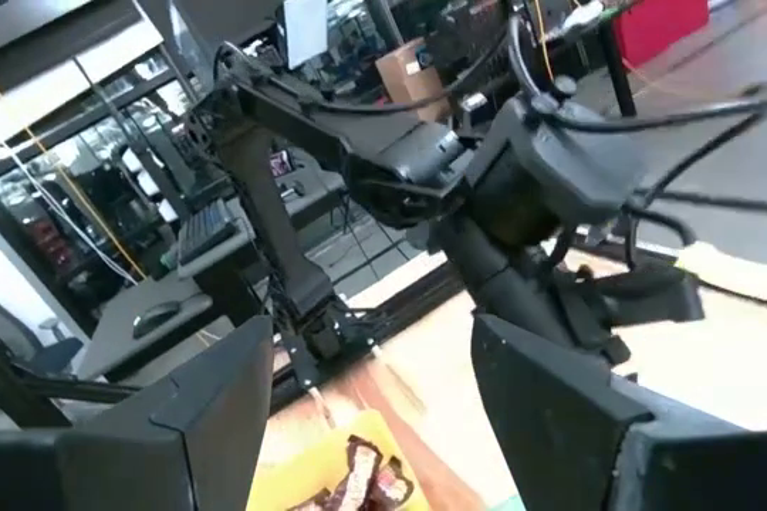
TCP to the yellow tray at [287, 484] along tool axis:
26.1 cm
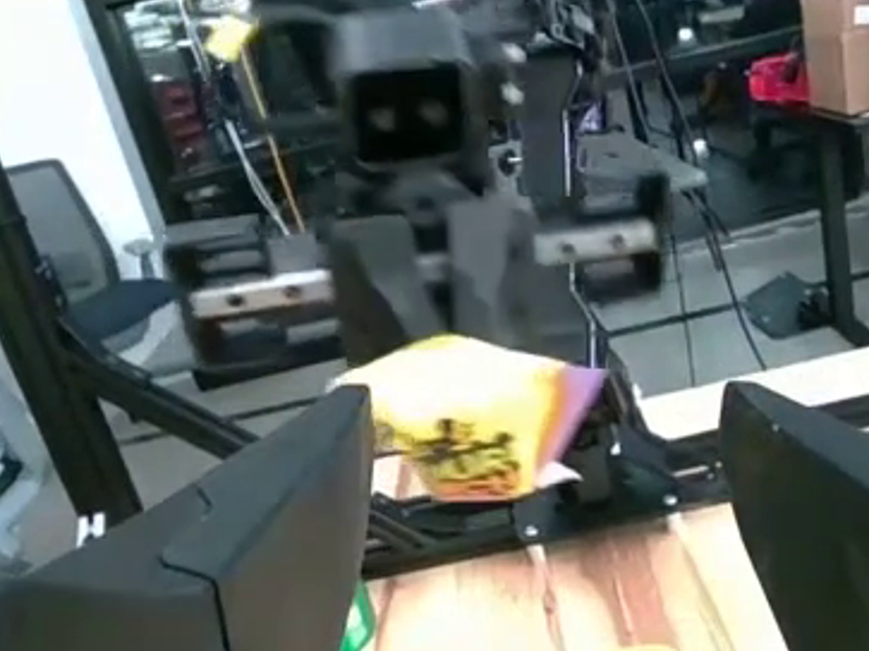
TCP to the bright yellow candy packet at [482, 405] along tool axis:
7.0 cm
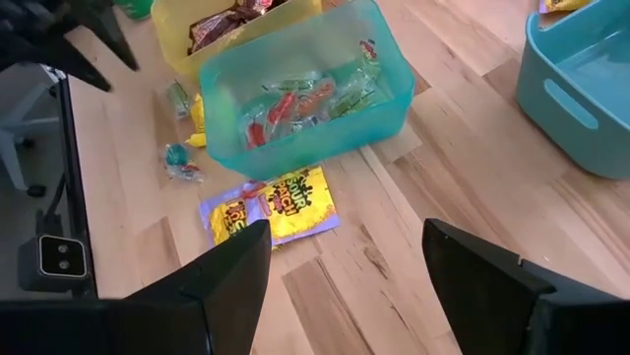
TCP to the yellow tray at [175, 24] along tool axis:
34.9 cm
